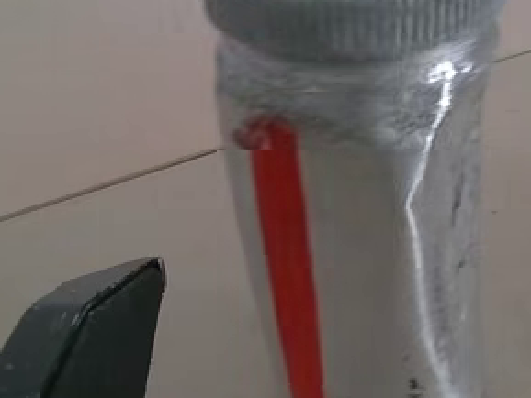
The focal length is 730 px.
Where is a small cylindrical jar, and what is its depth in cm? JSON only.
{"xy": [353, 10], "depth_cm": 10.9}
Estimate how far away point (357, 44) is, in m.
0.111
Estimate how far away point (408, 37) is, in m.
0.111
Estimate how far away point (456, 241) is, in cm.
13.9
